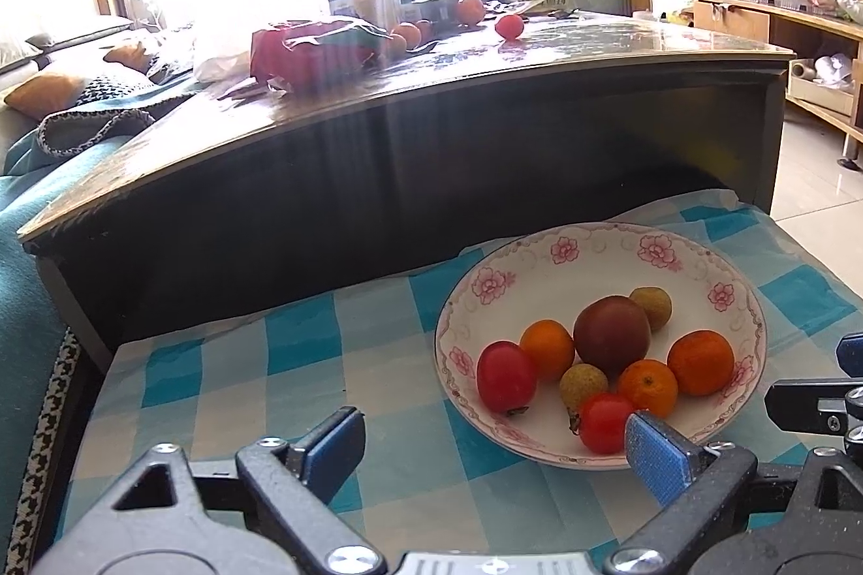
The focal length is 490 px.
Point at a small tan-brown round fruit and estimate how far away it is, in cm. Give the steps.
Pixel: (651, 299)
Endpoints: (643, 287), (667, 322)
Size in pixels = sqrt((667 - 643)^2 + (322 - 287)^2) = 42 px
Physical size: about 2.4 cm
Depth = focal length * physical size / size in pixels = 490 * 2.4 / 42 = 28.0 cm
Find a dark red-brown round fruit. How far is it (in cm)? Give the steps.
Pixel: (611, 331)
Endpoints: (579, 355), (644, 313)
Size in pixels = sqrt((644 - 579)^2 + (355 - 313)^2) = 77 px
Physical size: about 3.9 cm
Depth = focal length * physical size / size in pixels = 490 * 3.9 / 77 = 24.8 cm
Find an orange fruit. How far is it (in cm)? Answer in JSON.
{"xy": [647, 384], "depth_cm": 21.4}
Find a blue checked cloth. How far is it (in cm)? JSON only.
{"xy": [433, 484], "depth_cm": 22.5}
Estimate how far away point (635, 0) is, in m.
2.239
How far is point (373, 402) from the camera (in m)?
0.268
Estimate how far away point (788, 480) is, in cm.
7.9
